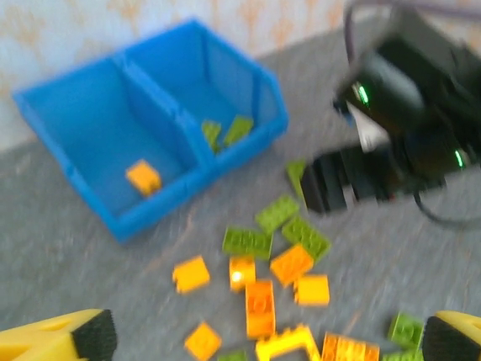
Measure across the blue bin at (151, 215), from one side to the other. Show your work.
Real size ≈ 24.7 cm
Edge pixels: (119, 51), (207, 185)
Size in the image = √((207 - 119)² + (185 - 51)²) = 160 px
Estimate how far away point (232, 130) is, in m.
0.554
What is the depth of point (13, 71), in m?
0.473
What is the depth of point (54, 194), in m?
0.492
